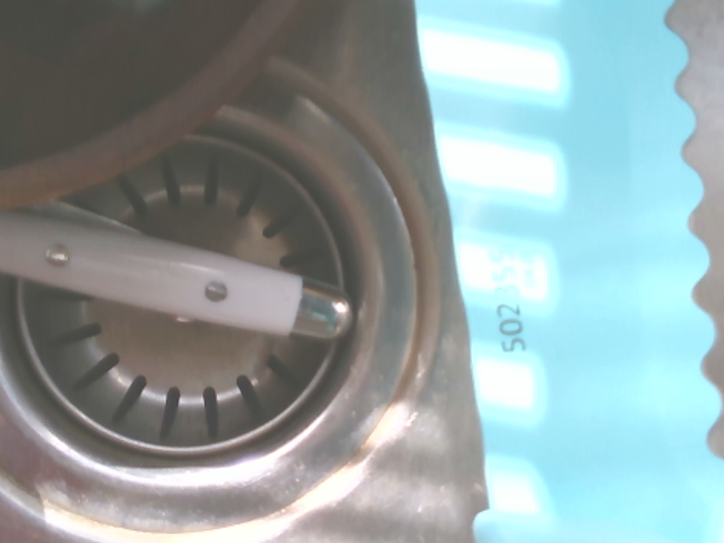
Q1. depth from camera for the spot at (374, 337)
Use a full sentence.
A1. The z-distance from the camera to the spot at (374, 337) is 21.4 cm.

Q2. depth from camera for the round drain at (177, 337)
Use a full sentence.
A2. The z-distance from the camera to the round drain at (177, 337) is 22.0 cm.

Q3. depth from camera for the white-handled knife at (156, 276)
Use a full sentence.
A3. The z-distance from the camera to the white-handled knife at (156, 276) is 20.2 cm.

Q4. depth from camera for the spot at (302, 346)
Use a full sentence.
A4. The z-distance from the camera to the spot at (302, 346) is 22.4 cm.

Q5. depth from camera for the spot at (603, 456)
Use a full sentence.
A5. The z-distance from the camera to the spot at (603, 456) is 21.5 cm.

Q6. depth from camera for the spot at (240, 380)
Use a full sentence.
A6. The z-distance from the camera to the spot at (240, 380) is 22.6 cm.

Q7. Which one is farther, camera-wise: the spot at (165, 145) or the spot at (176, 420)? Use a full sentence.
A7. Of the pair the spot at (165, 145) and the spot at (176, 420), the one farther out is the spot at (176, 420).

